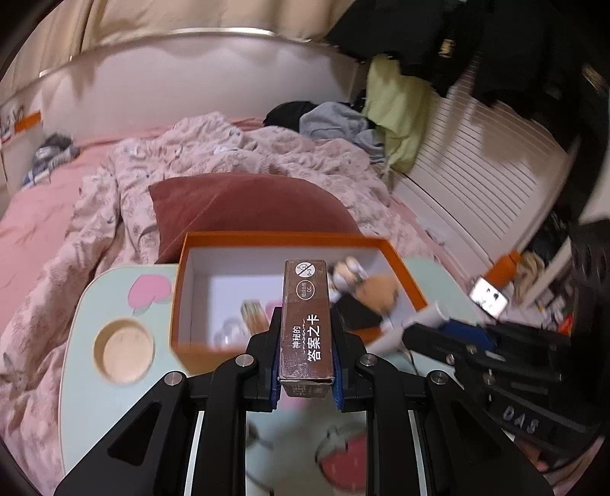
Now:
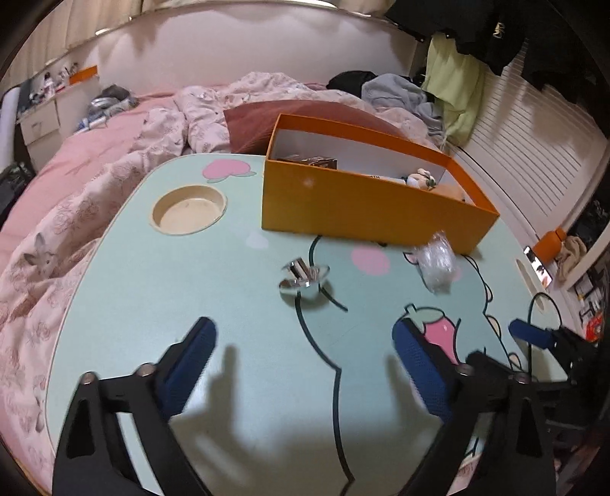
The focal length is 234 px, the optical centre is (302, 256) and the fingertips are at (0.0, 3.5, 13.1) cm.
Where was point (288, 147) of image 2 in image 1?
[202, 267]
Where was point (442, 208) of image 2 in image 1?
[365, 330]
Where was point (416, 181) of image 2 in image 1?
[343, 279]
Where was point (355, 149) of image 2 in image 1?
[276, 256]
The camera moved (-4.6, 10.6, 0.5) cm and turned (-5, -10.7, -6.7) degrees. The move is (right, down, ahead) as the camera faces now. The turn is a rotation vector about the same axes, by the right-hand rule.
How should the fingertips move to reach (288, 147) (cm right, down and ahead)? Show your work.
In image 1: (202, 267)
Lens distortion: too large to triangulate
Depth by eye ≈ 26.1 cm
Right of the camera ≈ -1.7 cm
Down from the camera ≈ -13.2 cm
Offset = (right, down, depth) - fingertips = (-1.7, -13.2, 26.1) - (0.0, 3.5, 13.1) = (-1.7, -16.7, 13.0) cm
Between the fingers? no
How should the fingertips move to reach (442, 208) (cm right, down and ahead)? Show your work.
In image 1: (365, 330)
Lens distortion: too large to triangulate
Depth by eye ≈ 17.6 cm
Right of the camera ≈ 12.2 cm
Down from the camera ≈ -4.2 cm
Offset = (right, down, depth) - fingertips = (12.2, -4.2, 17.6) - (0.0, 3.5, 13.1) = (12.2, -7.7, 4.5) cm
Between the fingers? no
